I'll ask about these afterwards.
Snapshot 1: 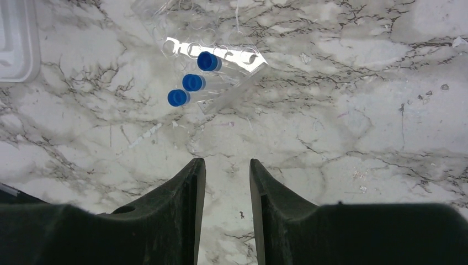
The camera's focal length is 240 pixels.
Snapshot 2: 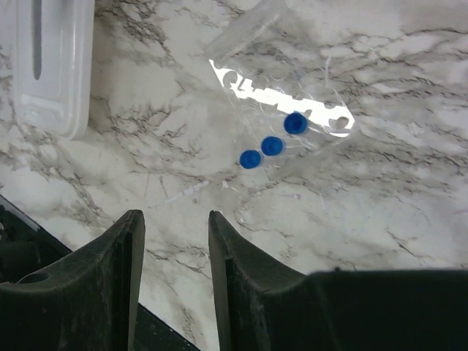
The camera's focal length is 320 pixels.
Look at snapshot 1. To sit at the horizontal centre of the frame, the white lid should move right.
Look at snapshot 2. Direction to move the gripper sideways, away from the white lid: right.
